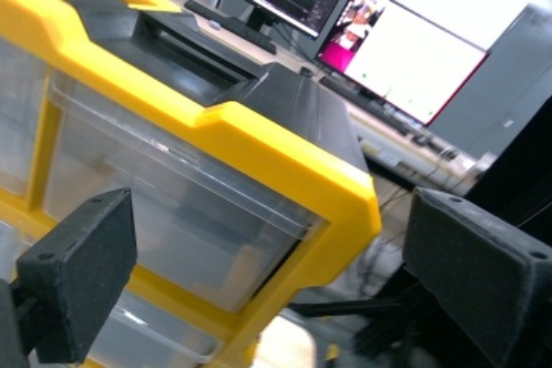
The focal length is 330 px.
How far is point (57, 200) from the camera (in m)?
0.162
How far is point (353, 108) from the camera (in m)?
1.385
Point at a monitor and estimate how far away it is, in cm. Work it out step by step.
Pixel: (400, 57)
Endpoints: (337, 23), (456, 90)
Span in pixels = √((456 − 337)² + (90 − 23)²) = 137 px
Real span ≈ 59.0 cm
Distance from the camera = focal length × real span / span in pixels = 330 × 59.0 / 137 = 142.1 cm
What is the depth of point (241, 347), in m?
0.164
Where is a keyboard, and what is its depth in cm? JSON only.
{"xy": [229, 23], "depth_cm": 145.0}
